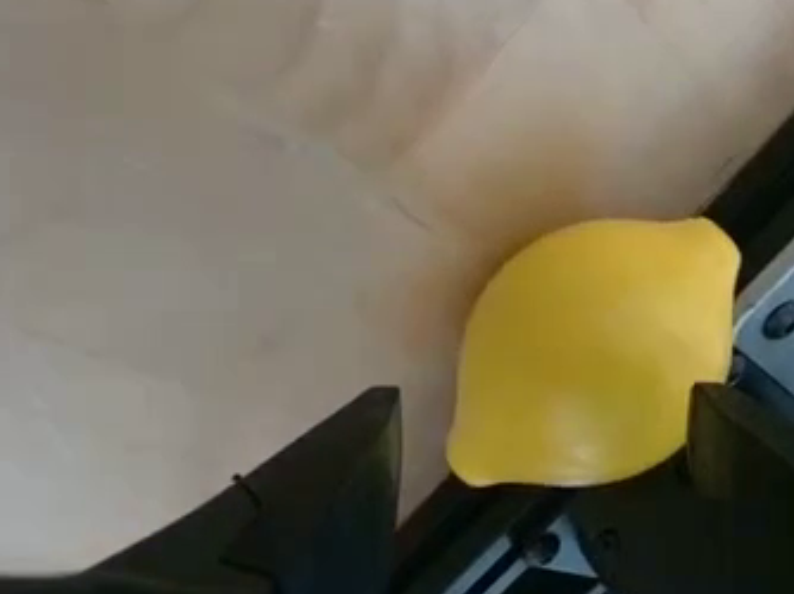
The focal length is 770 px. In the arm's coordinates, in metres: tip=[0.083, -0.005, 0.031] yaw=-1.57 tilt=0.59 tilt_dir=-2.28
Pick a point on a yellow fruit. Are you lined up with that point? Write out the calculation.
Yellow fruit: pixel (595, 340)
Where the gripper would land: (423, 249)
Gap right in the image ≈ 0.017 m
Gap up in the image ≈ -0.004 m
Image right, in the arm's axes = (cos(yaw), sin(yaw)) = (cos(-1.57), sin(-1.57)) = (0.001, -1.000)
Image up, in the arm's axes = (-sin(yaw), cos(yaw)) = (1.000, 0.001)
Move = gap right × image right + gap up × image up = 0.017 × (0.001, -1.000) + (-0.004) × (1.000, 0.001) = (-0.004, -0.017) m
Goal = tip + move = (0.083, -0.005) + (-0.004, -0.017) = (0.079, -0.022) m
Length of the move = √((-0.004)² + (-0.017)²) = 0.017 m
Lined up (within 0.02 m)? 0.017 < 0.02, so yes
